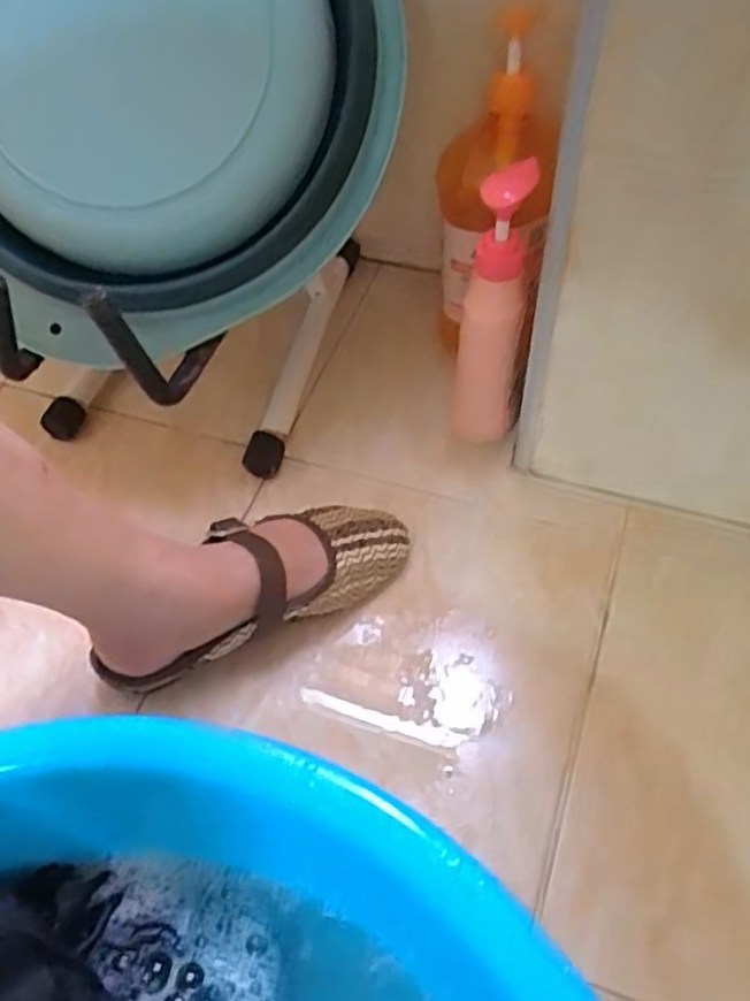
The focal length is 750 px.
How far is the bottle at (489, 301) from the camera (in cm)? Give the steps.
Endpoints: (512, 163), (477, 444)
Physical span ~ 22.4 cm
Span in the image = sqrt((512 - 477)**2 + (444 - 163)**2) = 283 px
Depth = focal length * physical span / span in the image = 750 * 22.4 / 283 = 59.4 cm
